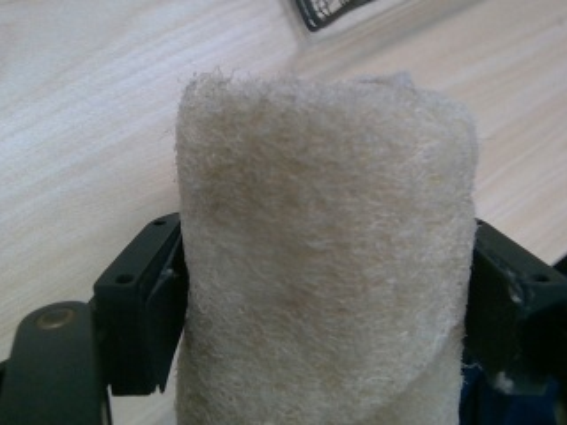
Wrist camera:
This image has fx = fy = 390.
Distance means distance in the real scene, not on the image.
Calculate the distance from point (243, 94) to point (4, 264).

14.8 cm.

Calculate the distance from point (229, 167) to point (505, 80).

24.2 cm.

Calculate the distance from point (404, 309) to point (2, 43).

17.3 cm.

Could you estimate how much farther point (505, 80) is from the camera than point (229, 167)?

17.6 cm.

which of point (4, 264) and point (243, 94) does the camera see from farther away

Point (4, 264).

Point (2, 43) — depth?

14.6 cm.

